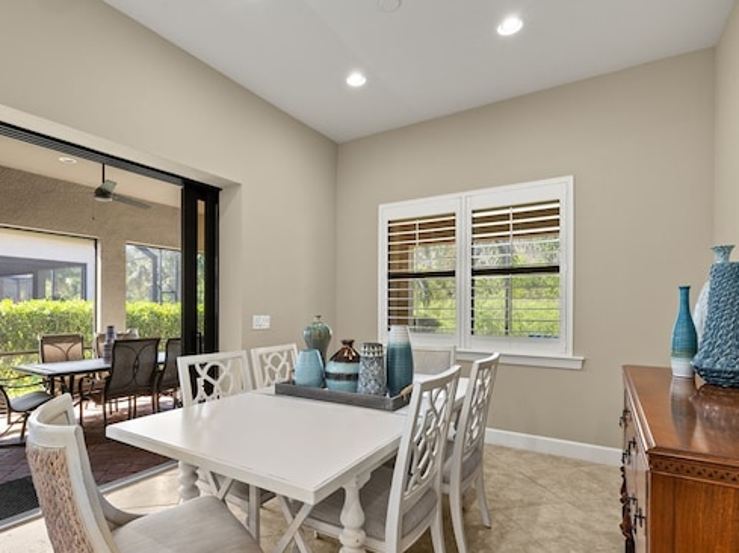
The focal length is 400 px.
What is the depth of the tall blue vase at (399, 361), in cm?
210.2
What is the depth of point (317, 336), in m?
2.410
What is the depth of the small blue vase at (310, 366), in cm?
219.5
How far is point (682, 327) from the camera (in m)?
1.583
